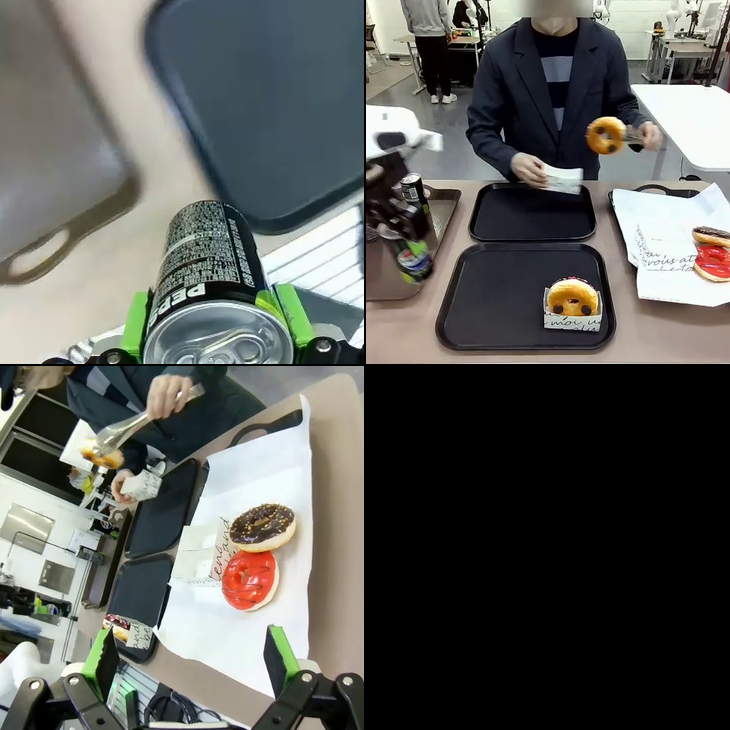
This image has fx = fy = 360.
closer to camera (the spot at pixel (179, 109) vs the can near (206, 254))	The can near (206, 254)
farther one between the spot at pixel (343, 311) and the spot at pixel (73, 317)	The spot at pixel (343, 311)
further back: the spot at pixel (34, 154) or the spot at pixel (326, 264)	The spot at pixel (326, 264)
camera-to-spot at pixel (348, 299) distance	53 cm
distance from camera to the spot at pixel (84, 129)	34 cm
est. distance the can near (206, 254) to the spot at pixel (84, 129)	24 cm
